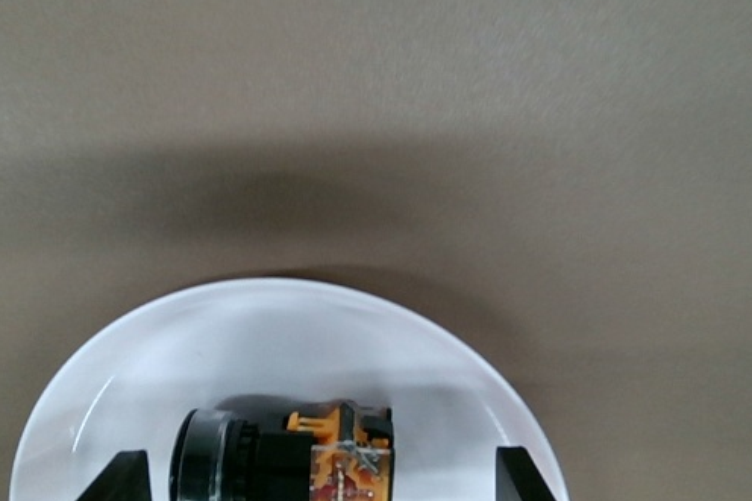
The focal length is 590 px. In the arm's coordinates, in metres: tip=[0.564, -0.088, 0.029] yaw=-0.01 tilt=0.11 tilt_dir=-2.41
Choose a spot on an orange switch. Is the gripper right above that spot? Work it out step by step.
Orange switch: pixel (284, 478)
Going straight down, the gripper lands at: (335, 408)
Offset right in the image ≈ -0.014 m
Offset up in the image ≈ -0.013 m
Image right, in the arm's axes = (cos(yaw), sin(yaw)) = (cos(-0.01), sin(-0.01)) = (1.000, -0.010)
Image up, in the arm's axes = (-sin(yaw), cos(yaw)) = (0.010, 1.000)
Move = offset right · image right + offset up · image up = -0.014 · (1.000, -0.010) + (-0.013) · (0.010, 1.000) = (-0.014, -0.013) m
Target = tip + move = (0.564, -0.088) + (-0.014, -0.013) = (0.550, -0.101) m
Length of the move = √((-0.014)² + (-0.013)²) = 0.019 m
Lined up (within 0.02 m)? 0.019 < 0.02, so yes
